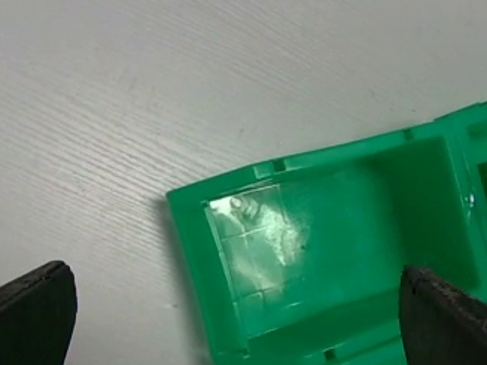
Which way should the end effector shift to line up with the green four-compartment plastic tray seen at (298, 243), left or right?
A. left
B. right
B
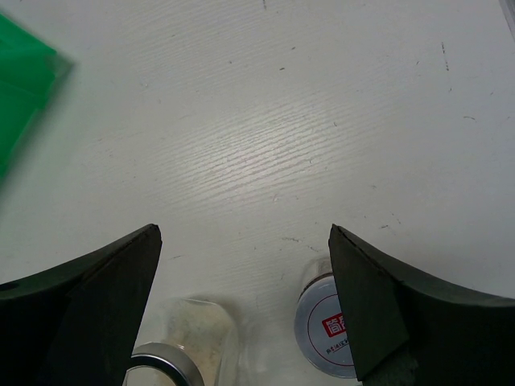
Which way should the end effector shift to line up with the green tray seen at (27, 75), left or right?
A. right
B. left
B
